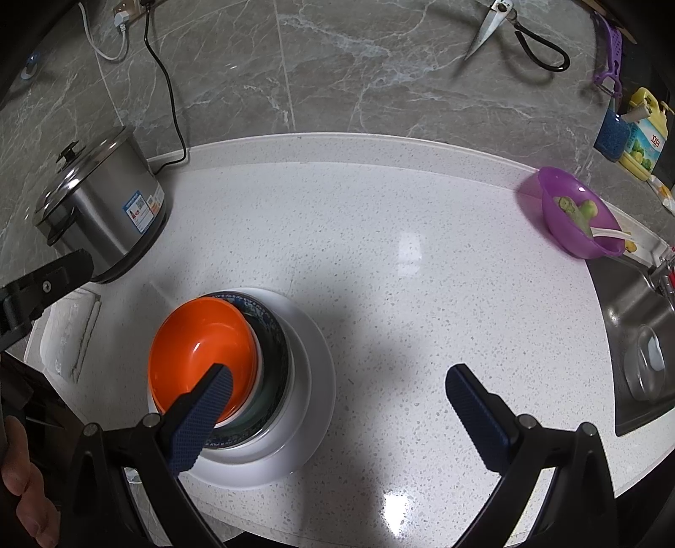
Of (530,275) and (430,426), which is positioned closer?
(430,426)

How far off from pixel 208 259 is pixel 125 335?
0.177 meters

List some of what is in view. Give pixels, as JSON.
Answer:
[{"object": "sink", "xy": [641, 332]}]

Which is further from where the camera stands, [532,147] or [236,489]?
[532,147]

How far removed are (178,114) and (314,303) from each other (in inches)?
18.83

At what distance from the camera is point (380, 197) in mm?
364

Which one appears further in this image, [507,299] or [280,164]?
[280,164]

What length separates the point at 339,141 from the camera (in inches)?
15.13

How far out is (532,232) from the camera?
0.320m

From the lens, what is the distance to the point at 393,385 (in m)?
0.228

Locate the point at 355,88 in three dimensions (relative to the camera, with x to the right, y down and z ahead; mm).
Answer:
(30, -312, 305)

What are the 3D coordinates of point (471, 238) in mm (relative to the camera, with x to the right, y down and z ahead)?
(187, -72, 316)

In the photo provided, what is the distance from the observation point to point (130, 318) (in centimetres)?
28.9

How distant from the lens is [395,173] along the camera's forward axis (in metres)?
0.396

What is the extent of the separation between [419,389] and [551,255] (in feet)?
1.008

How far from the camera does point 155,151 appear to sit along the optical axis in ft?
1.412

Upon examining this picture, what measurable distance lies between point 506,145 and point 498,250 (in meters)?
0.206

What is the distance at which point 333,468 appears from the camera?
0.191 m
